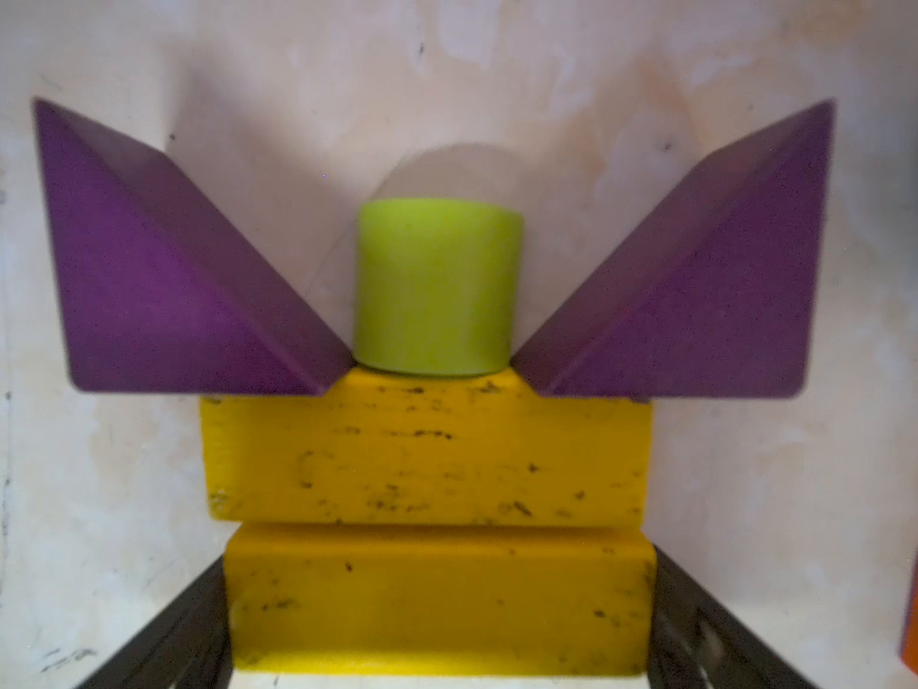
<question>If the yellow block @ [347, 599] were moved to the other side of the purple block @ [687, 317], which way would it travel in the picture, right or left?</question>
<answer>right</answer>
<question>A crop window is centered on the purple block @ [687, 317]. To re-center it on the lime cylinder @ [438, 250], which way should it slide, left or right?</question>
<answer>left</answer>
